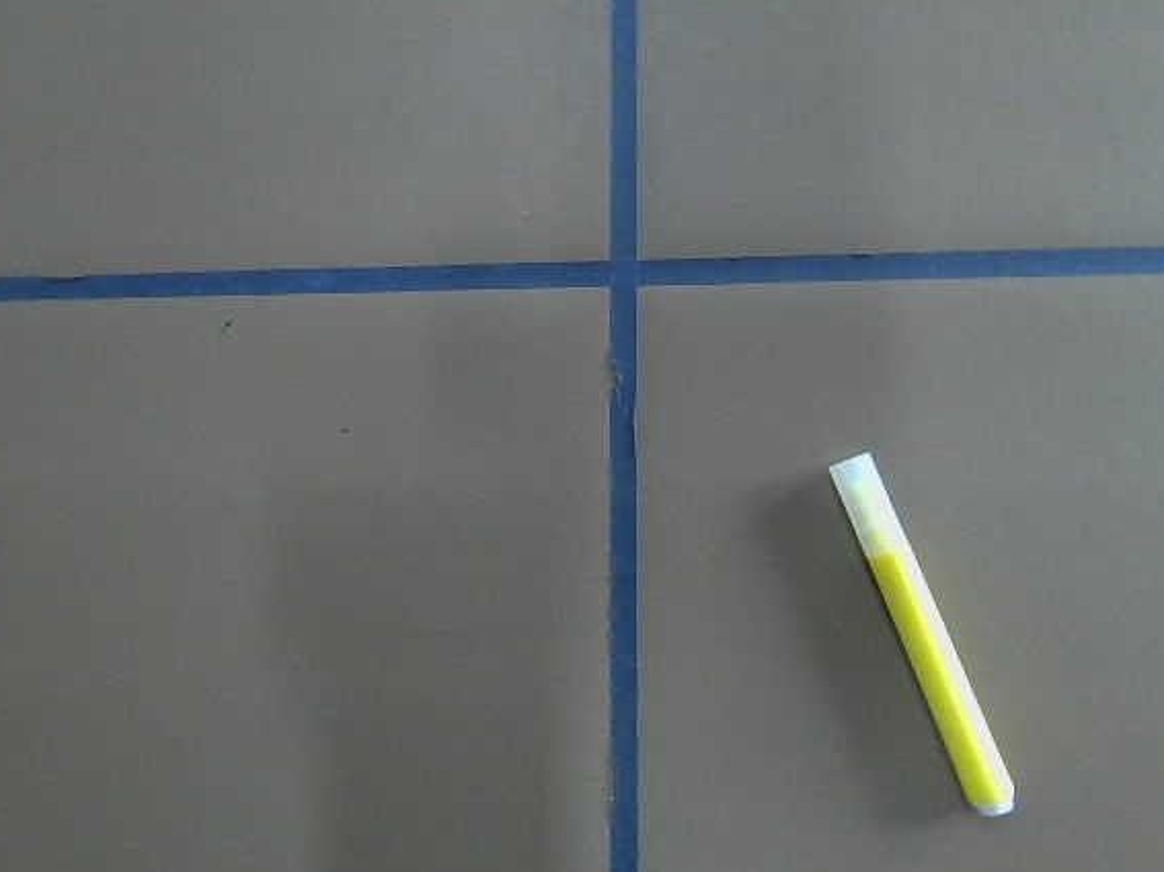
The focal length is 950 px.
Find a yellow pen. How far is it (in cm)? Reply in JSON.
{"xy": [922, 637], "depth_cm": 33.4}
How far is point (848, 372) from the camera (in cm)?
35.4
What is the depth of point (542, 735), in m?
0.357
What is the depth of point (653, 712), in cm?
35.3
